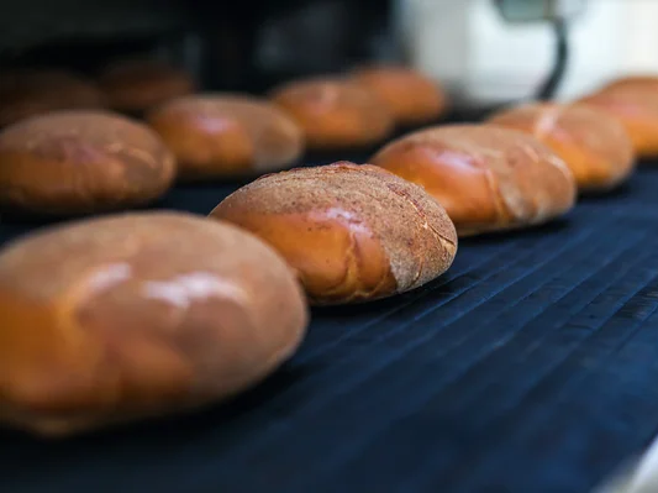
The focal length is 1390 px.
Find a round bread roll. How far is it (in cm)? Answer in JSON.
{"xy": [347, 229], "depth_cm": 107.3}
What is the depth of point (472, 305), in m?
1.098
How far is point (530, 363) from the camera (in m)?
0.977
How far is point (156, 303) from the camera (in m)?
0.873
